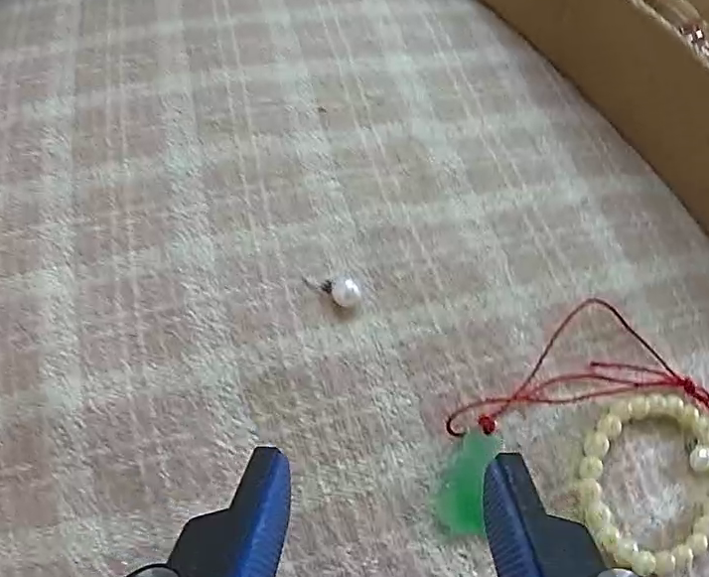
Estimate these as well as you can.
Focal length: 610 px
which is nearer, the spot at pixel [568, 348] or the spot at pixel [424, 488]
the spot at pixel [424, 488]
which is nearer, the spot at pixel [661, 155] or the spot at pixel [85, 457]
the spot at pixel [85, 457]
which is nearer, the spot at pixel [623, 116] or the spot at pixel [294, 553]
the spot at pixel [294, 553]
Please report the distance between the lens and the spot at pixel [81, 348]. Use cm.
16.4 cm
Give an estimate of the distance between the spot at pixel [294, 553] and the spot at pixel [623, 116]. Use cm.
21.5 cm
